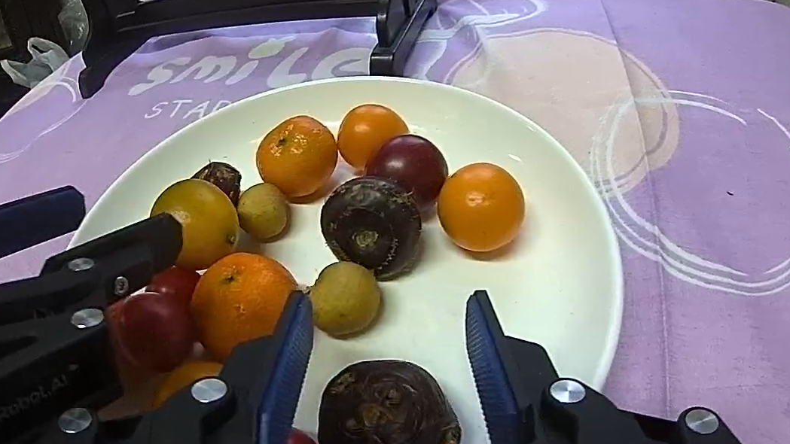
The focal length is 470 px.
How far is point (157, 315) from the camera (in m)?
0.146
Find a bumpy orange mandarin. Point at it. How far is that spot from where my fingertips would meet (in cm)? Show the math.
Where the fingertips would meet: pixel (394, 313), depth ≈ 12.9 cm
Bumpy orange mandarin: pixel (298, 156), depth ≈ 22.7 cm
Forward = object depth - fingertip depth = 22.7 - 12.9 = 9.8 cm
Right of the fingertips ≈ -4.7 cm
Down from the fingertips ≈ -5.1 cm
Distance = √(forward² + right² + down²) = √(9.8² + (-4.7)² + (-5.1)²) = 12.0 cm
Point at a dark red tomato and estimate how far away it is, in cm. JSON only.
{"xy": [407, 167], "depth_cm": 20.4}
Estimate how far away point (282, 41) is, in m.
0.398
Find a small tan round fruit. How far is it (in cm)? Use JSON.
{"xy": [345, 299], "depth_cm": 17.0}
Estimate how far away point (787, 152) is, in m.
0.204
